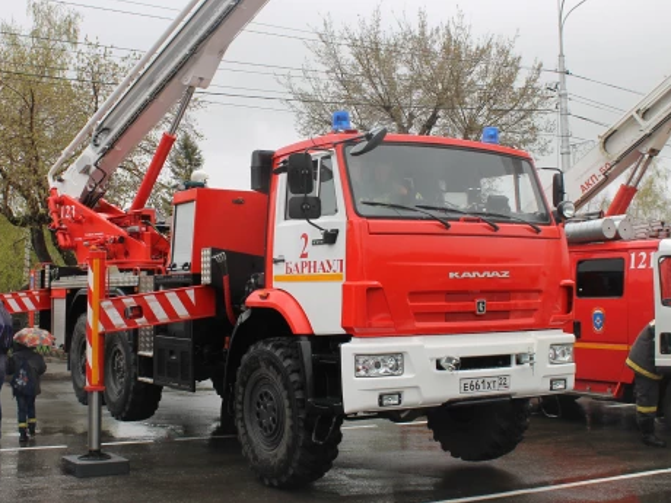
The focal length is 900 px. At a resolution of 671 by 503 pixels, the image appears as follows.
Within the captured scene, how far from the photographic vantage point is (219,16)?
10.9 m

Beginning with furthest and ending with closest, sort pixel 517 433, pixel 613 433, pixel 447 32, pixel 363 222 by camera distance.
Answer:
pixel 447 32 > pixel 613 433 > pixel 517 433 > pixel 363 222

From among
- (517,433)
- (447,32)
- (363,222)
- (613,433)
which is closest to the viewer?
(363,222)

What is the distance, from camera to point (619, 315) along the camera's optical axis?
36.8ft

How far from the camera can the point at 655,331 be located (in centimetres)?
1022

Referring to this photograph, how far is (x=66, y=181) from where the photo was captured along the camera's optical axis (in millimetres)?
12997

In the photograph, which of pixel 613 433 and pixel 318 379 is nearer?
pixel 318 379

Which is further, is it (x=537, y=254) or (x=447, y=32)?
(x=447, y=32)

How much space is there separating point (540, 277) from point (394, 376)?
5.30 feet

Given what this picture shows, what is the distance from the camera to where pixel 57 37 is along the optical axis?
2407 cm

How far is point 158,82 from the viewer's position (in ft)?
38.3

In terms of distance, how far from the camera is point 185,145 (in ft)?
106

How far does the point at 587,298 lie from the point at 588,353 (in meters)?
0.70

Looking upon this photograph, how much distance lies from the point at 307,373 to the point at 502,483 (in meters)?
2.09

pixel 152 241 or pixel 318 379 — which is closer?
pixel 318 379

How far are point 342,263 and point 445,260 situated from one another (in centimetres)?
79

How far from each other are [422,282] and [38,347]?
5.00 metres

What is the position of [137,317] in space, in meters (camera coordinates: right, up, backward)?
(-1.88, -0.62, -8.49)

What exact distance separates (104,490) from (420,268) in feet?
9.91

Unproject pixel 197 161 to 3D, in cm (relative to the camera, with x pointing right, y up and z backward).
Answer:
(-618, 406, -4010)

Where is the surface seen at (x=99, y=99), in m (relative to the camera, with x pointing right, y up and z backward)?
(-6.09, 3.92, -23.01)

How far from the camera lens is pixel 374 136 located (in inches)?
264

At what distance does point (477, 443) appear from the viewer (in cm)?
800
